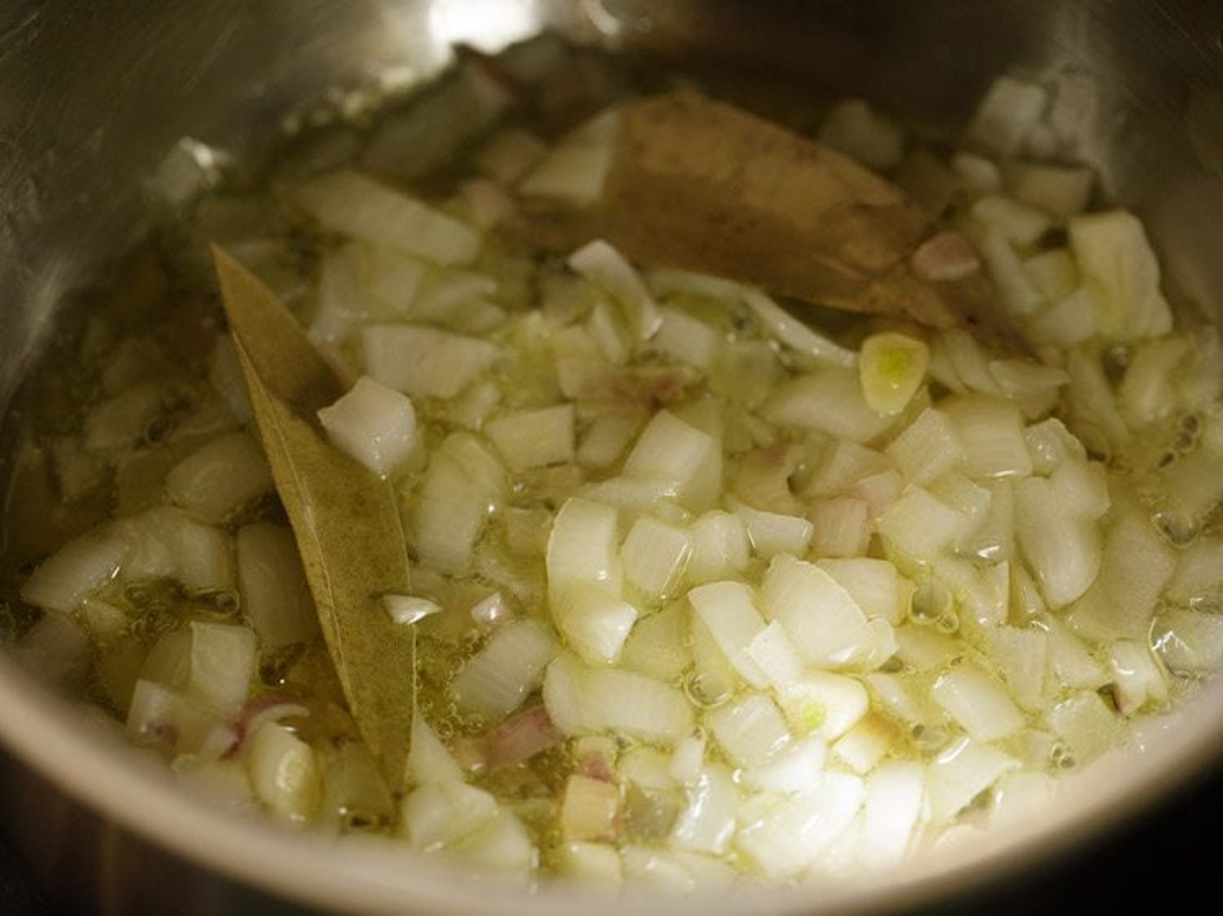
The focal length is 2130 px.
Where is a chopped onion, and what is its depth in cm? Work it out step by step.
Position in the image: (457, 501)
Endpoints: (437, 569), (473, 435)
Size in the image = sqrt((473 - 437)**2 + (569 - 435)**2) = 139 px
Actual size ~ 1.6 cm
Distance = focal length * actual size / size in the image = 2130 * 1.6 / 139 = 24.5 cm
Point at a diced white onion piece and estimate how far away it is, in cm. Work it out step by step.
Position in the image: (385, 217)
Endpoints: (299, 186), (478, 250)
Size in the image = sqrt((478 - 299)**2 + (250 - 186)**2) = 190 px
Actual size ~ 2.4 cm
Distance = focal length * actual size / size in the image = 2130 * 2.4 / 190 = 26.9 cm
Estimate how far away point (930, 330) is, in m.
0.26
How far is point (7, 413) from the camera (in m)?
0.26
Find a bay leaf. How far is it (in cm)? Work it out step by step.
Position in the image: (330, 515)
Endpoints: (222, 251), (398, 784)
Size in the image = sqrt((398 - 222)**2 + (784 - 251)**2) = 561 px
Actual size ~ 6.3 cm
Distance = focal length * actual size / size in the image = 2130 * 6.3 / 561 = 23.9 cm
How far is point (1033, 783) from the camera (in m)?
0.23
